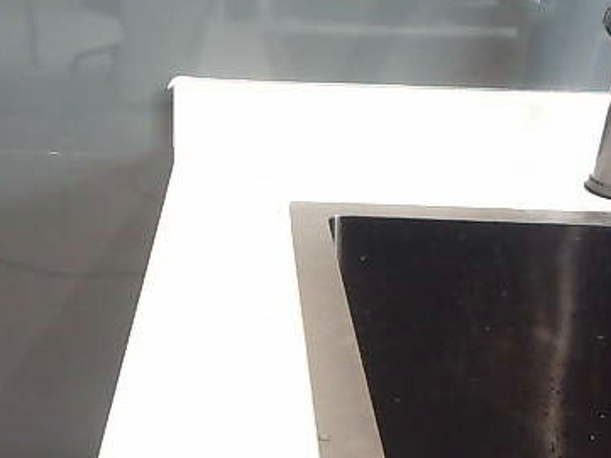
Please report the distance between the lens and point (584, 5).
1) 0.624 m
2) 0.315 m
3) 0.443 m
1) 0.624 m
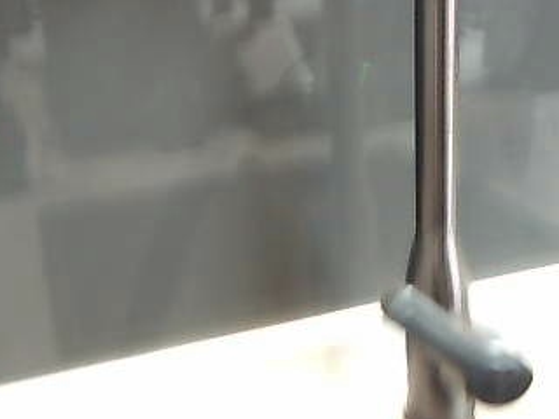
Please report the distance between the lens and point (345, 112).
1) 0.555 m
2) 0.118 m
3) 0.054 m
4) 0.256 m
1) 0.555 m
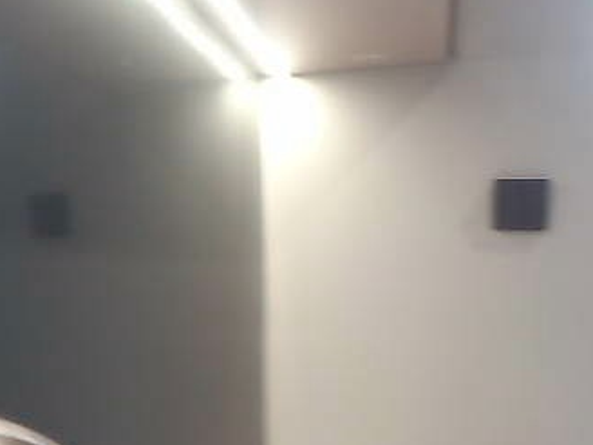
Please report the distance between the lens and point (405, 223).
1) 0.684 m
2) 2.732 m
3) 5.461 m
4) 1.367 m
4) 1.367 m
